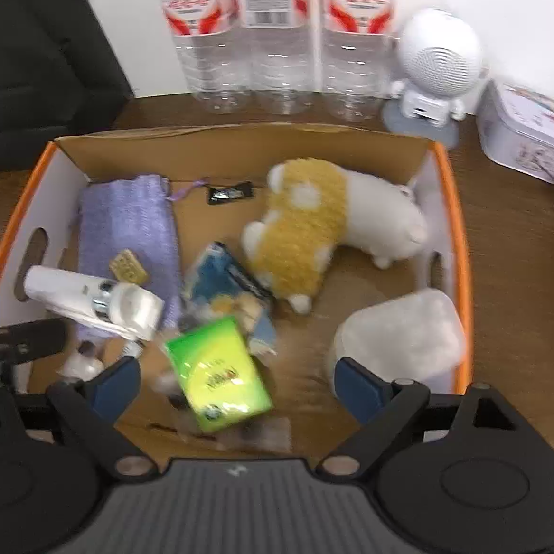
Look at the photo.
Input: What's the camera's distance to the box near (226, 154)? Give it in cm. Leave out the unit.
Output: 27.3
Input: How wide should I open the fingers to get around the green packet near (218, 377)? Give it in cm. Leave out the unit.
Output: 4.9
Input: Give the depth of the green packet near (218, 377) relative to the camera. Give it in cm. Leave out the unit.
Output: 21.7
